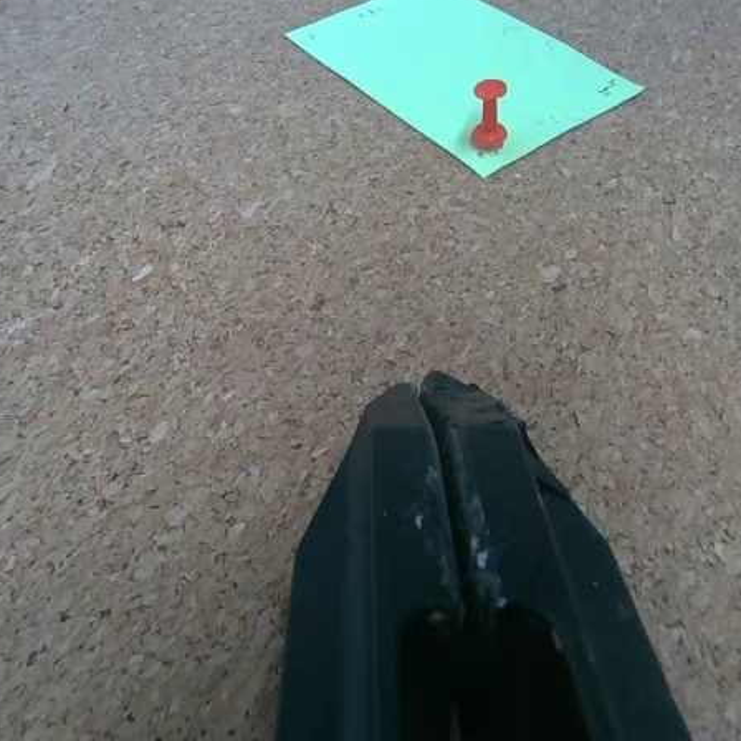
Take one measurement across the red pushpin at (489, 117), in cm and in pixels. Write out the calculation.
Physical span ≈ 1.5 cm
Opposite edges: (489, 80), (489, 149)
Span in the image = 149 - 80 = 69 px
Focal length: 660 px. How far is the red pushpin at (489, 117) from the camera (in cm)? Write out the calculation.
Depth = focal length × physical span / span in the image = 660 × 1.5 / 69 = 14.3 cm
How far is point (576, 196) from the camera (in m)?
0.136
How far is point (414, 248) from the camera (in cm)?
12.8
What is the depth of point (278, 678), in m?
0.084
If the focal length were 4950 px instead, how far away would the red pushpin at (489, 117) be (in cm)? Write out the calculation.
Depth = focal length × physical span / span in the image = 4950 × 1.5 / 69 = 107.6 cm
